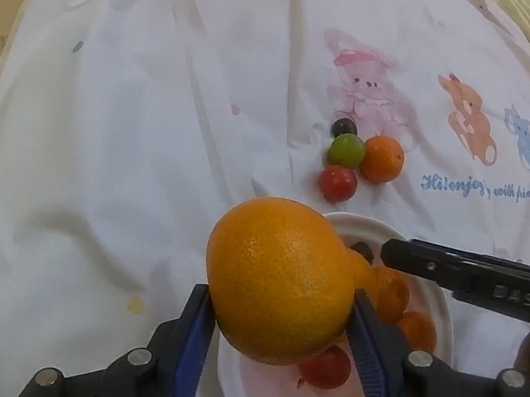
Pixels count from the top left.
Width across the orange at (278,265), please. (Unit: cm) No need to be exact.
5 centimeters
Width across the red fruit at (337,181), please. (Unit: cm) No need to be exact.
3 centimeters
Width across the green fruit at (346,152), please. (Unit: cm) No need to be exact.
3 centimeters
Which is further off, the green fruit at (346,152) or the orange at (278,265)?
The green fruit
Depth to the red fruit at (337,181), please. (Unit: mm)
254 millimeters
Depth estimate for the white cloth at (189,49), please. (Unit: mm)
242 millimeters
